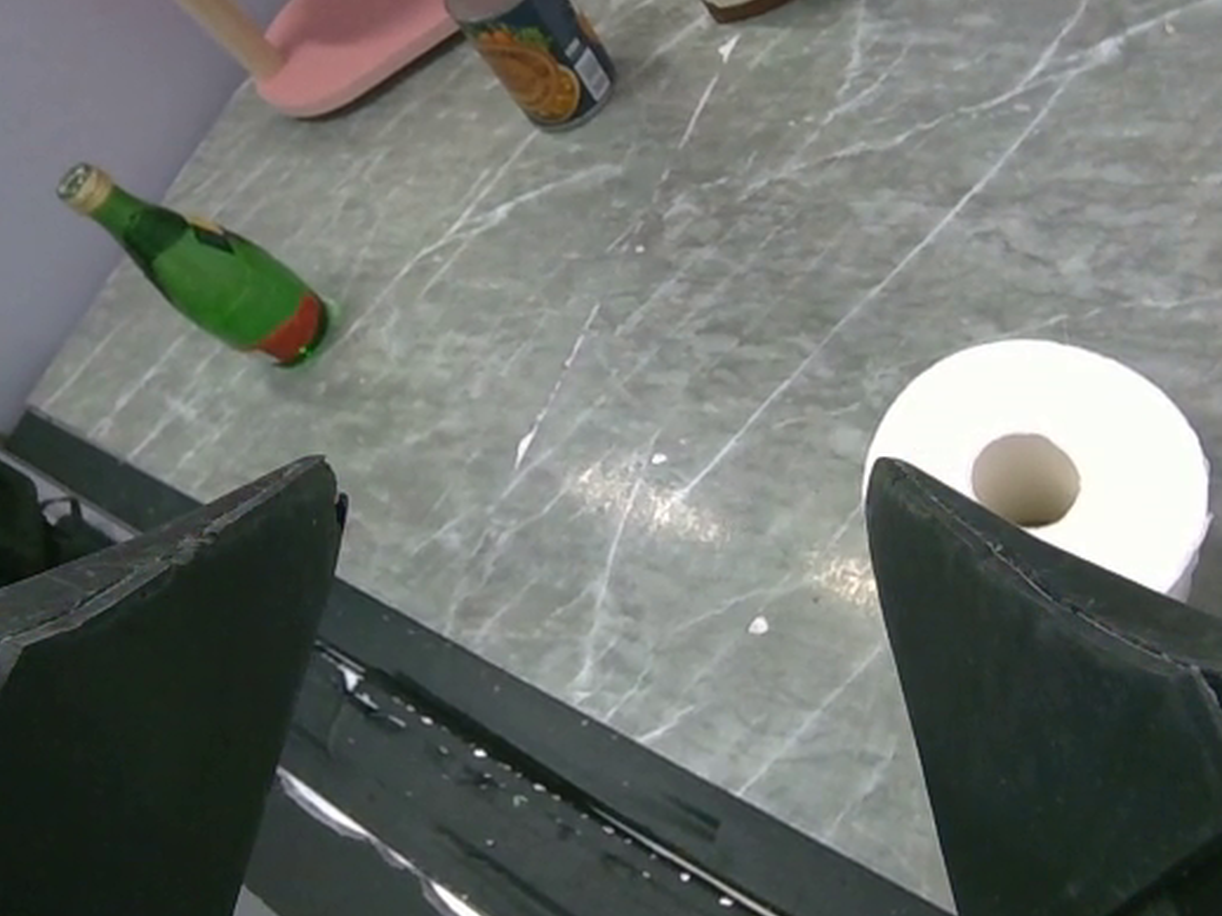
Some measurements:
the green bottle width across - 53 millimetres
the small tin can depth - 565 millimetres
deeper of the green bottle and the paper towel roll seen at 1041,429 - the green bottle
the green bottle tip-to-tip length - 188 millimetres
